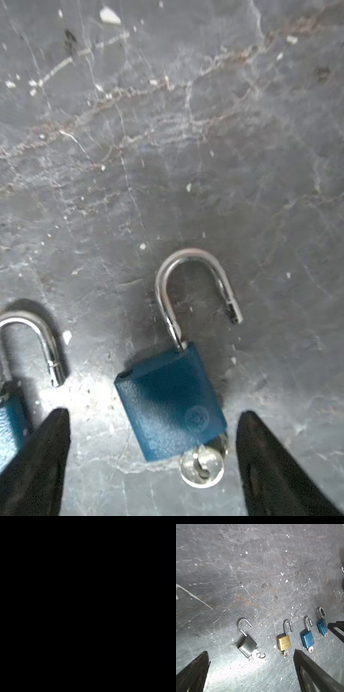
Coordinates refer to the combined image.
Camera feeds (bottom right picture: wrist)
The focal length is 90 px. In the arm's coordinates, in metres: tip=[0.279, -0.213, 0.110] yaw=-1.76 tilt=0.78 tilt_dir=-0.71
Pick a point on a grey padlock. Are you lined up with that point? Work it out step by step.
Grey padlock: at (247, 645)
Spot straight below the gripper: (229, 641)
Error right in the image ≈ 0.033 m
Error up in the image ≈ -0.009 m
Image right, in the arm's axes = (cos(yaw), sin(yaw)) = (cos(-1.76), sin(-1.76)) = (-0.188, -0.982)
Image up, in the arm's axes = (-sin(yaw), cos(yaw)) = (0.982, -0.188)
Move = error right × image right + error up × image up = 0.033 × (-0.188, -0.982) + (-0.009) × (0.982, -0.188) = (-0.015, -0.031) m
Target = tip + move = (0.279, -0.213) + (-0.015, -0.031) = (0.264, -0.244) m
Length of the move = √((-0.015)² + (-0.031)²) = 0.034 m
Lined up (within 0.02 m)? 0.034 ≥ 0.02, so no
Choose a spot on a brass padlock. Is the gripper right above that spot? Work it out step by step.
Brass padlock: at (284, 642)
Spot straight below the gripper: (229, 641)
Error right in the image ≈ 0.132 m
Error up in the image ≈ -0.012 m
Image right, in the arm's axes = (cos(yaw), sin(yaw)) = (cos(-1.76), sin(-1.76)) = (-0.188, -0.982)
Image up, in the arm's axes = (-sin(yaw), cos(yaw)) = (0.982, -0.188)
Move = error right × image right + error up × image up = 0.132 × (-0.188, -0.982) + (-0.012) × (0.982, -0.188) = (-0.037, -0.127) m
Target = tip + move = (0.279, -0.213) + (-0.037, -0.127) = (0.242, -0.340) m
Length of the move = √((-0.037)² + (-0.127)²) = 0.132 m
Lined up (within 0.02 m)? 0.132 ≥ 0.02, so no
